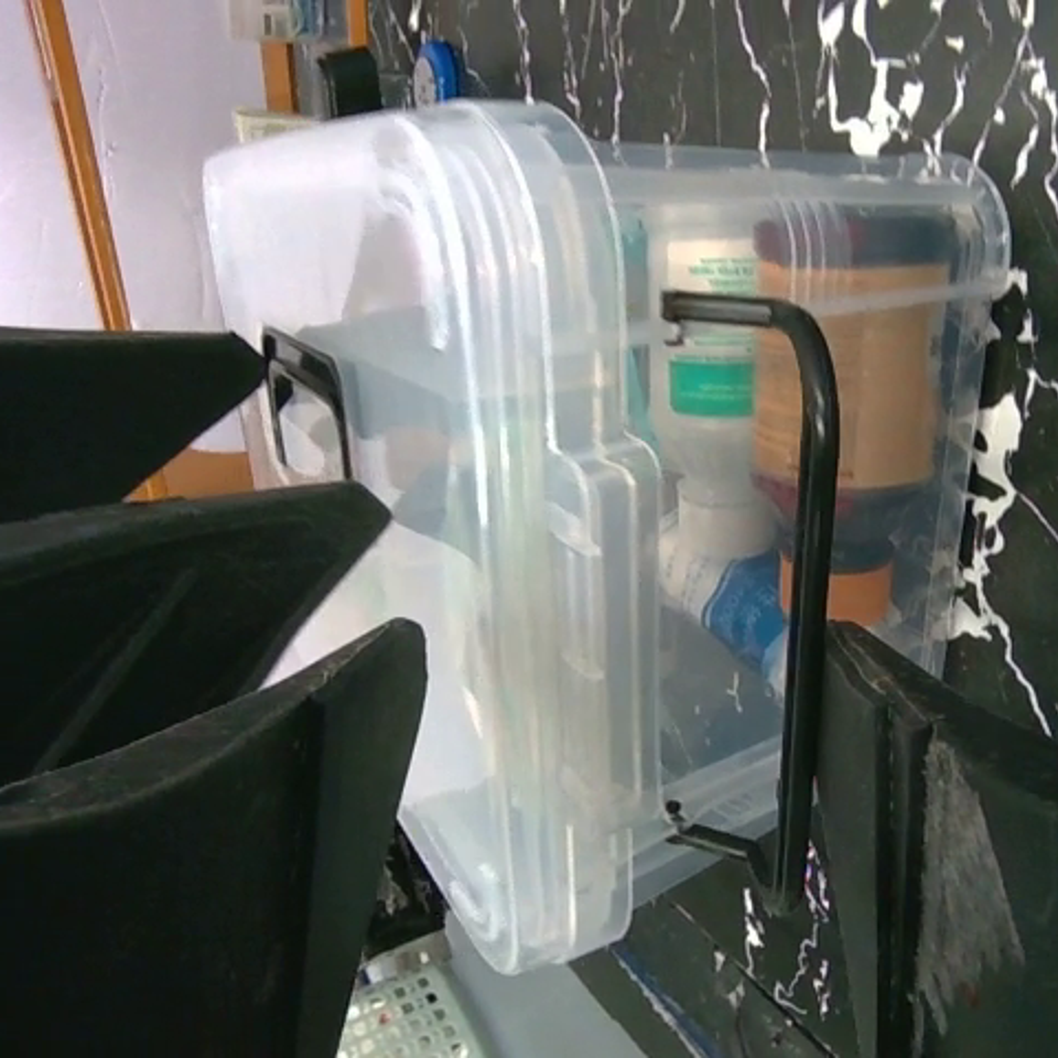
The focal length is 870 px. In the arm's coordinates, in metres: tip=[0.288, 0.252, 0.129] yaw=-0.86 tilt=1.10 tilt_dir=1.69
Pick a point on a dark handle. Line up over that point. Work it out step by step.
Dark handle: pixel (807, 574)
Where the gripper would land: (613, 634)
Offset right in the picture ≈ 0.029 m
Offset up in the picture ≈ 0.018 m
Picture right, in the arm's axes = (cos(yaw), sin(yaw)) = (cos(-0.86), sin(-0.86)) = (0.652, -0.758)
Picture up, in the arm's axes = (-sin(yaw), cos(yaw)) = (0.758, 0.652)
Move = offset right * picture right + offset up * picture up = 0.029 * (0.652, -0.758) + 0.018 * (0.758, 0.652) = (0.033, -0.010) m
Target = tip + move = (0.288, 0.252) + (0.033, -0.010) = (0.321, 0.242) m
Distance to move = sqrt(0.033^2 + (-0.010)^2) = 0.034 m
Lined up to begin with (within 0.02 m)? 0.034 >= 0.02, so no
